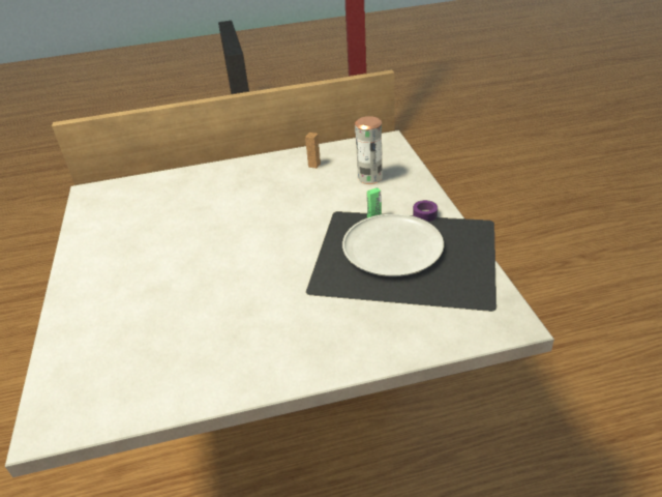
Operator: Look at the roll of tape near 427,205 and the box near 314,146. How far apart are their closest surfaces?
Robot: about 27.1 centimeters
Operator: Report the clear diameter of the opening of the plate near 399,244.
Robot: about 17.4 centimeters
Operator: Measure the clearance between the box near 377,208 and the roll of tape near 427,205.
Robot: about 6.0 centimeters
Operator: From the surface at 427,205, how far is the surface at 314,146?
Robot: about 29.3 centimeters
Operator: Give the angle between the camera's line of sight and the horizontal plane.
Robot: about 38 degrees
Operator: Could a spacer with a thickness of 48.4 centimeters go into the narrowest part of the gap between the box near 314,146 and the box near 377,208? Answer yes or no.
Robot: no
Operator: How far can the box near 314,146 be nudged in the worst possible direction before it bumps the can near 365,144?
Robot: about 10.2 centimeters
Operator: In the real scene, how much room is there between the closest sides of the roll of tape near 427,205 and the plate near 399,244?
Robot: about 1.1 centimeters
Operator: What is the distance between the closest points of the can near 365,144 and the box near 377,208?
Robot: about 10.9 centimeters
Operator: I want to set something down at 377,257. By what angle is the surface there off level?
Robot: about 0 degrees
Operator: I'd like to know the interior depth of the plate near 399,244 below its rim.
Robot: about 1.1 centimeters
